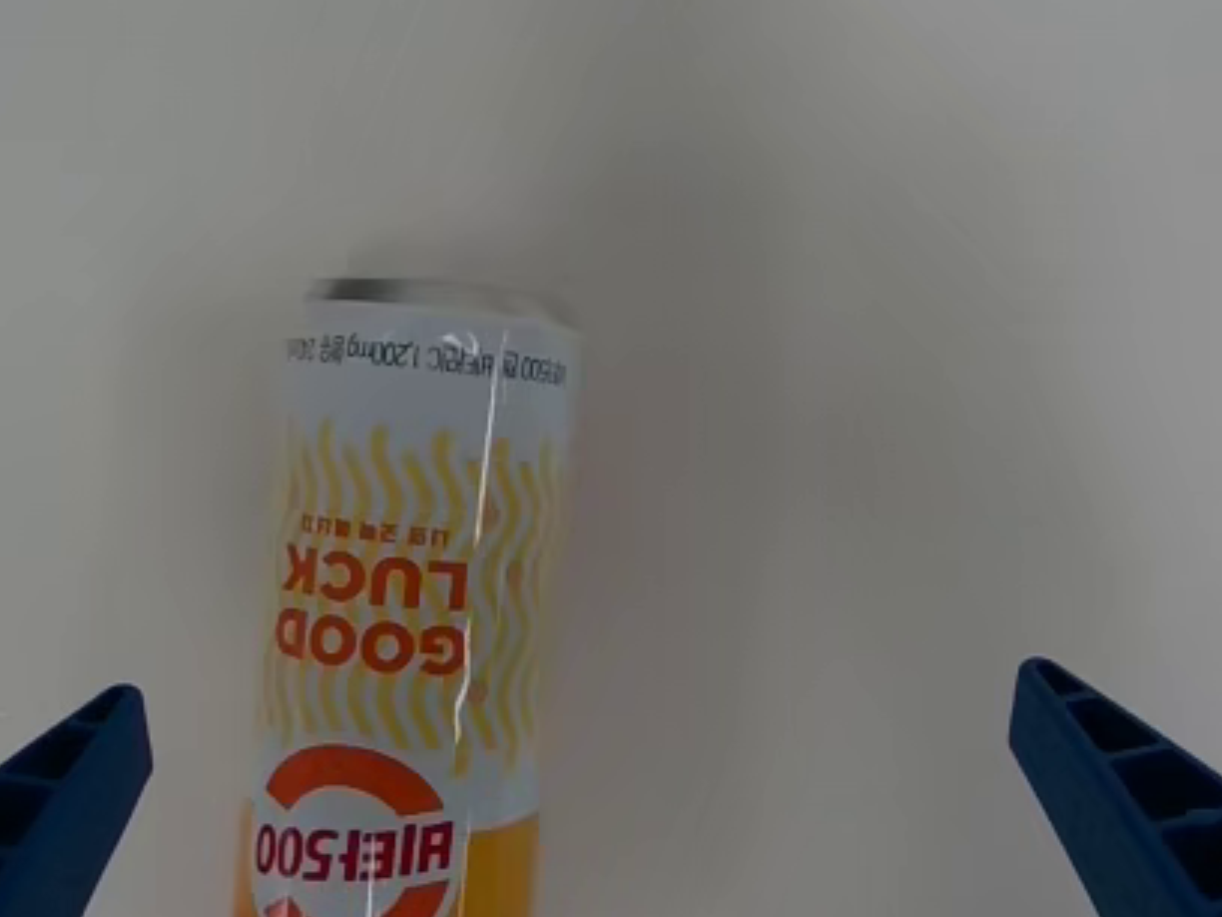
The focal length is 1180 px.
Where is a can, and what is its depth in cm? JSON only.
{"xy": [390, 822], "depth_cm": 18.6}
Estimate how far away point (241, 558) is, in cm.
24.5
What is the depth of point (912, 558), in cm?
23.0
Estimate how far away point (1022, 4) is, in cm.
23.6
